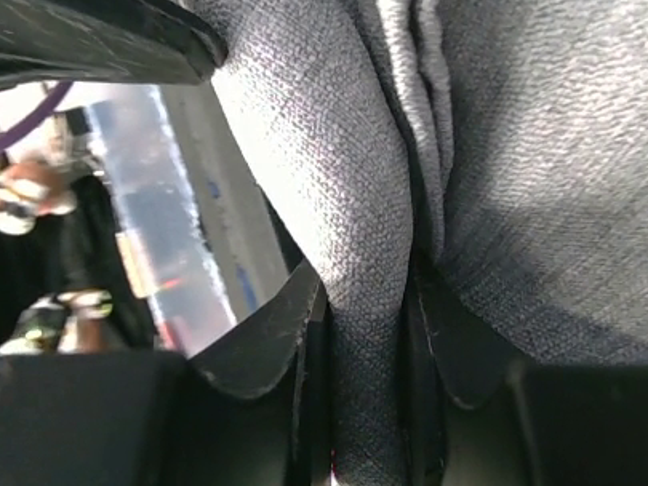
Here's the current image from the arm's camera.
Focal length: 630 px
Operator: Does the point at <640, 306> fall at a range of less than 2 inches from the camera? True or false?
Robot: False
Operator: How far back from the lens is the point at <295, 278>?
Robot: 4.6 inches
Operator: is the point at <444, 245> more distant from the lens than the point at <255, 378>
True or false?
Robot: True
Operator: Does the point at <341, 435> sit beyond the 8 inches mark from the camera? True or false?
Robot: False
